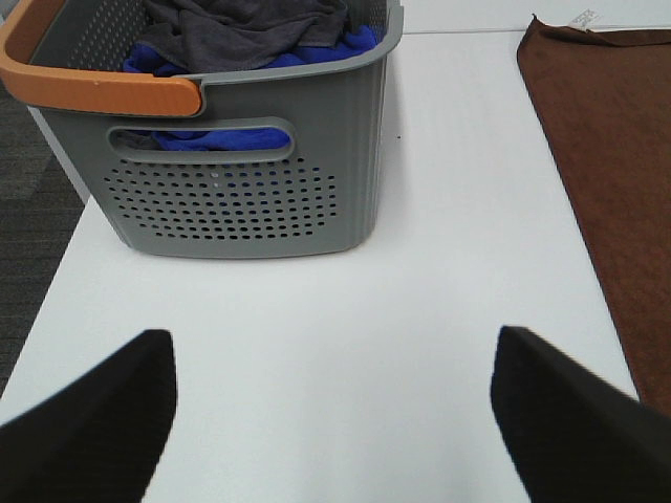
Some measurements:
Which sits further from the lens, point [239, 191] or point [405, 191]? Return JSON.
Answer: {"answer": "point [405, 191]"}
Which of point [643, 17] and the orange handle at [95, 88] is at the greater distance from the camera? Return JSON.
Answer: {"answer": "point [643, 17]"}
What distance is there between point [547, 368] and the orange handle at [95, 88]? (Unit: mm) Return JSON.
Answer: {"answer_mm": 293}
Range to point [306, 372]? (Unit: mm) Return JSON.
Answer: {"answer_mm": 383}
